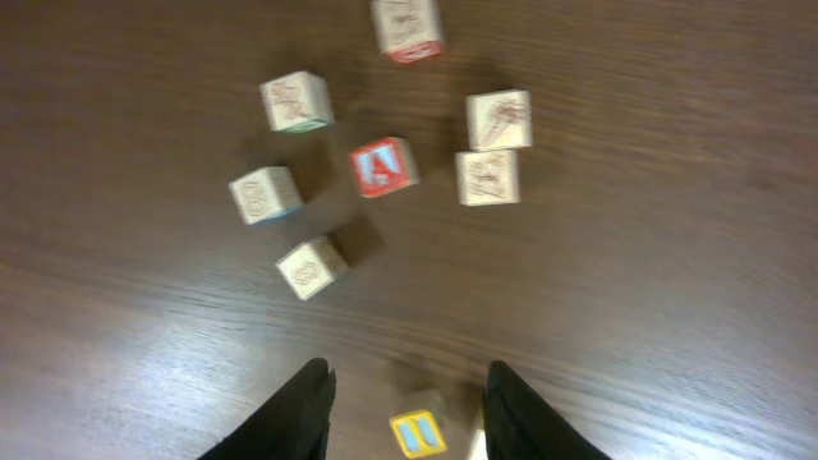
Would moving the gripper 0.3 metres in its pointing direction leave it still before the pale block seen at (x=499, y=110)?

no

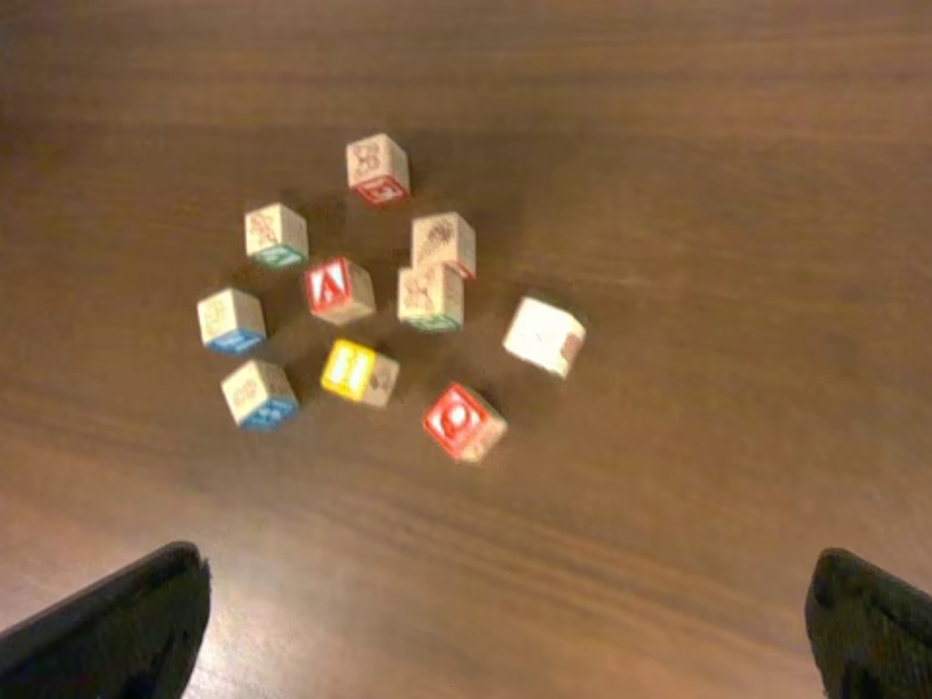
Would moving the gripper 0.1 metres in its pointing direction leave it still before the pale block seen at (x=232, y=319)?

yes

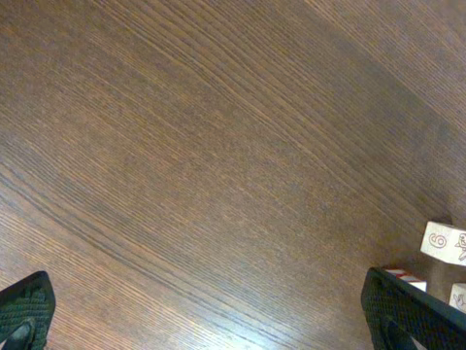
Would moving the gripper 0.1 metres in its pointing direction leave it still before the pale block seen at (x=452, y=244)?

yes

